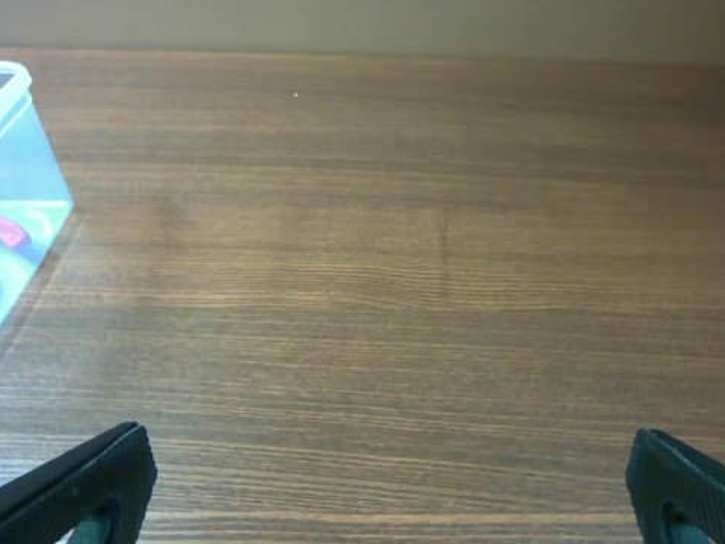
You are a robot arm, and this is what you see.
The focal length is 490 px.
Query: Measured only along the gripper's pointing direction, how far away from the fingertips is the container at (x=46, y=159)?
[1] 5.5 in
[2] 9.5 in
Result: 2
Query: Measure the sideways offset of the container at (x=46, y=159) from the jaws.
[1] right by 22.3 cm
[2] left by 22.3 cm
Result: 2
